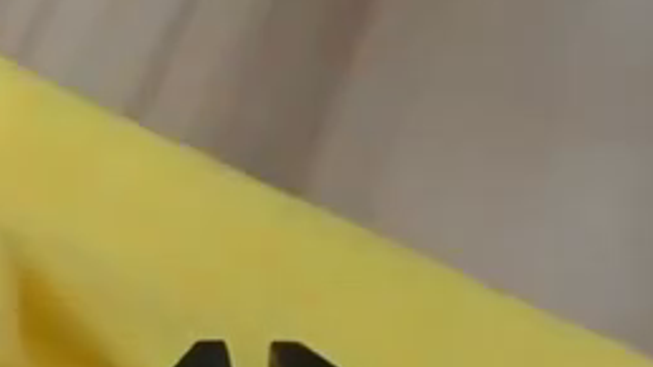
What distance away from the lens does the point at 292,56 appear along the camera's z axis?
0.227m

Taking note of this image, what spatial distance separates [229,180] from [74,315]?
0.165ft

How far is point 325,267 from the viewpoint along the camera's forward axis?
185 mm

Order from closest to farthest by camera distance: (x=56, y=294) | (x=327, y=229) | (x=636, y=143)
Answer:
(x=56, y=294) → (x=327, y=229) → (x=636, y=143)

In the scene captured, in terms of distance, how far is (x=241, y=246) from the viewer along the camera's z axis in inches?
7.16

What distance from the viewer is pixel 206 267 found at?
0.581ft

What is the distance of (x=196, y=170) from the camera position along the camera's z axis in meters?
0.194

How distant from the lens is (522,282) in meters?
0.208

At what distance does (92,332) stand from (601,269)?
0.406 ft

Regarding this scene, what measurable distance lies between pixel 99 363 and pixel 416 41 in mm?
124

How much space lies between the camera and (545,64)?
0.234m

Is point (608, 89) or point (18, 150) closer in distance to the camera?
point (18, 150)

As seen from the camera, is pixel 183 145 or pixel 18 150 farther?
pixel 183 145

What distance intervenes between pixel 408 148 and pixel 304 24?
4.6 cm

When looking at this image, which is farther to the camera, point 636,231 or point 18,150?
point 636,231

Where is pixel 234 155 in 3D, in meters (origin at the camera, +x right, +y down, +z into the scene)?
(-0.025, -0.007, 0.213)

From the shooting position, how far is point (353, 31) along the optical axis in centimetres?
23.2

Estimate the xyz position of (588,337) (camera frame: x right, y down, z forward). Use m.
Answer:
(0.055, 0.034, 0.187)

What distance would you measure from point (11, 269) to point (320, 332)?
0.219 ft

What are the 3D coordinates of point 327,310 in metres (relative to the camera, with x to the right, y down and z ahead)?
(0.000, 0.028, 0.179)

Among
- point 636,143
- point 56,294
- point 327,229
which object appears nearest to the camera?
point 56,294

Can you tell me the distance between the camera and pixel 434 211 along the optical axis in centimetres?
21.3

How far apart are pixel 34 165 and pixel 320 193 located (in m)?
0.071
